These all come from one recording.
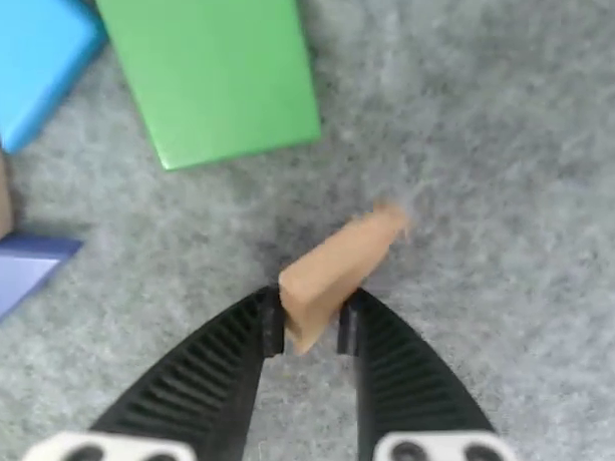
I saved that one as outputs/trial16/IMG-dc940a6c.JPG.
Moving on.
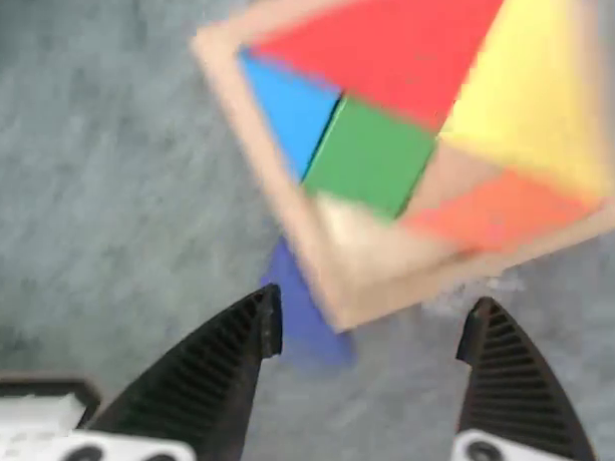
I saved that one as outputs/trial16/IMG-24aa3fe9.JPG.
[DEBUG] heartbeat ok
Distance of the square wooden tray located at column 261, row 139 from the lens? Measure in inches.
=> 6.2in
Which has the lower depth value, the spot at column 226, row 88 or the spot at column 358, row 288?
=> the spot at column 226, row 88
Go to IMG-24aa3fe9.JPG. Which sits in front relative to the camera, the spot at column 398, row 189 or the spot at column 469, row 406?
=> the spot at column 469, row 406
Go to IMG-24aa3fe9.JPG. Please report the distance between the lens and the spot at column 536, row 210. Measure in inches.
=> 7.0in
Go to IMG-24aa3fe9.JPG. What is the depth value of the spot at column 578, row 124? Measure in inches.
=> 6.6in
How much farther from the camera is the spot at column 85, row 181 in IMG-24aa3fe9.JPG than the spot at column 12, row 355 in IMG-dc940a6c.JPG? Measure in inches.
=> 1.3in
